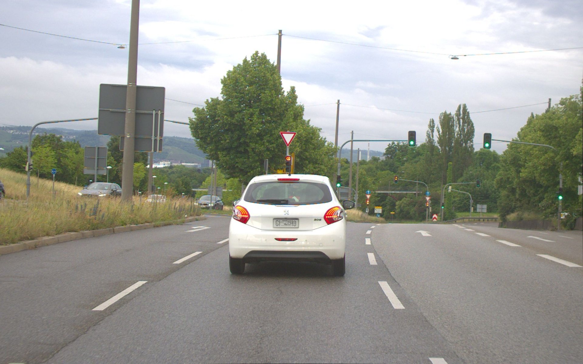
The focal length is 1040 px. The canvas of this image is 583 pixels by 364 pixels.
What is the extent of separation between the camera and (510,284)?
1400cm

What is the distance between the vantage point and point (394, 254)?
19495 millimetres

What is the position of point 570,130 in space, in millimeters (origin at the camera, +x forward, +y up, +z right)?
(61711, 2812, 16677)

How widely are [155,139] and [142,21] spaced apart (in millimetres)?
4134

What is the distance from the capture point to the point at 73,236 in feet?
73.5

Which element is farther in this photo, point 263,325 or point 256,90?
point 256,90

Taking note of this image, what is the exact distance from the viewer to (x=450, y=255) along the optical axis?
63.6ft

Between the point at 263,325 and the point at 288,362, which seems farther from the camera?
the point at 263,325

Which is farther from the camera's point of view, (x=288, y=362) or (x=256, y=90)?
(x=256, y=90)

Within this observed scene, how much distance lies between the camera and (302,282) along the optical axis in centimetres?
1374

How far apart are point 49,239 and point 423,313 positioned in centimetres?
1143

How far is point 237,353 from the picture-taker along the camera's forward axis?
27.4ft

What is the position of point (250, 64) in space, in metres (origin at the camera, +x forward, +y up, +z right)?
(64.26, 7.01, -2.45)

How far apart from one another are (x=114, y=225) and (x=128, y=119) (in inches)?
442

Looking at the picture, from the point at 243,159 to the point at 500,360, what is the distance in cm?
5460

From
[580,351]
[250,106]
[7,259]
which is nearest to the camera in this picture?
[580,351]

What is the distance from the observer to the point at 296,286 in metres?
13.3

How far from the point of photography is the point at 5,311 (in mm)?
10718

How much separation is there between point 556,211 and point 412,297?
2741 inches

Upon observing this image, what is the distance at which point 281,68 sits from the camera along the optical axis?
207 feet

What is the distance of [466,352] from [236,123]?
177 ft

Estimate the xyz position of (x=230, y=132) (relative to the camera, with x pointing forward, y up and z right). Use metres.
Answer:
(63.03, 2.75, -3.60)

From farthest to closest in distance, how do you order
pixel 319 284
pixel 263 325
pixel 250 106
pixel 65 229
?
pixel 250 106, pixel 65 229, pixel 319 284, pixel 263 325
